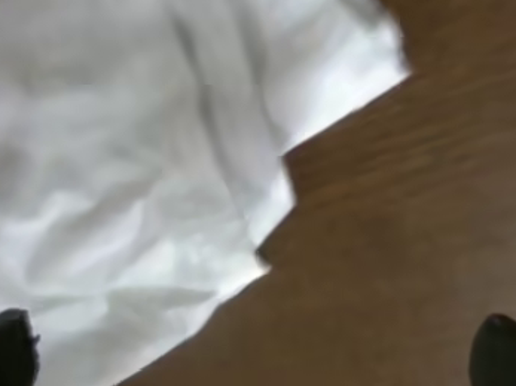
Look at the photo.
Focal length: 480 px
### How far in the gripper's pointing direction does the cloth @ 67,192 lie beyond the fingertips? Report lengths in mm. Digits only.
105

### Where is the cloth @ 67,192 left-right relative to the gripper fingers, and how far? Report lengths in mm. Digits only. Use signs: + is right.
-78

